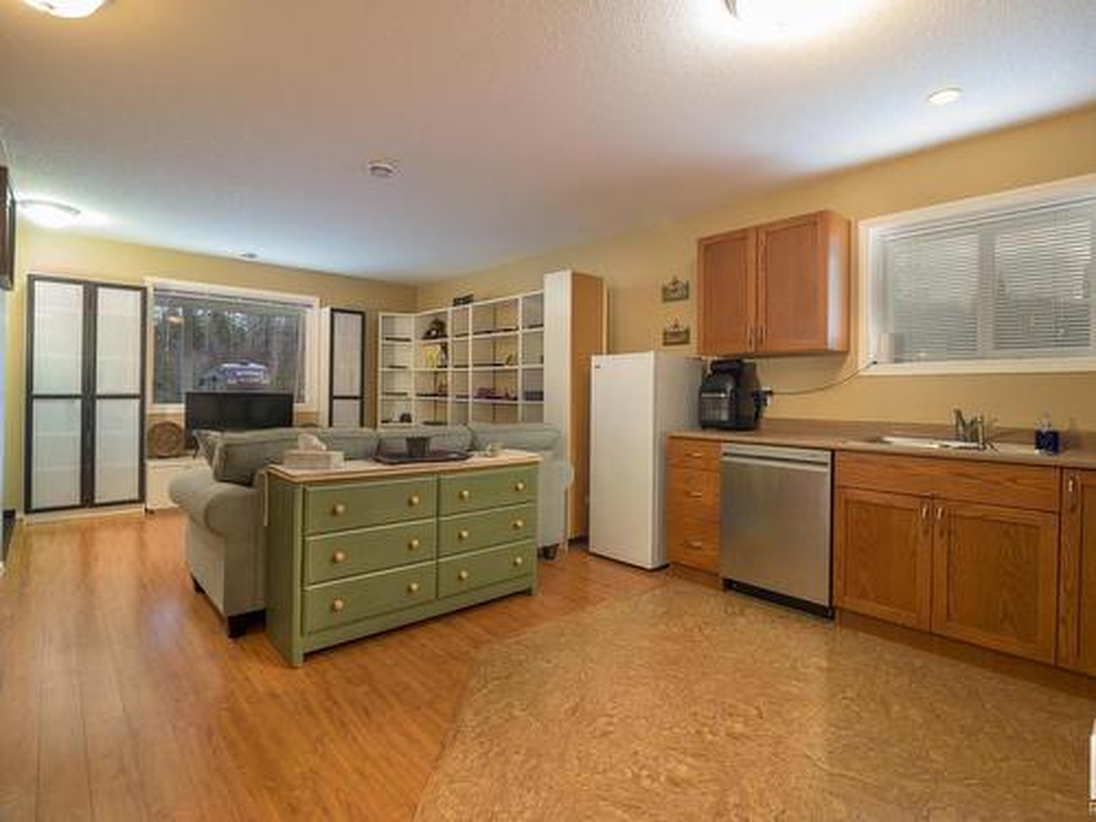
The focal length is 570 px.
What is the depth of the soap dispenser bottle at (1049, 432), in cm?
262.1
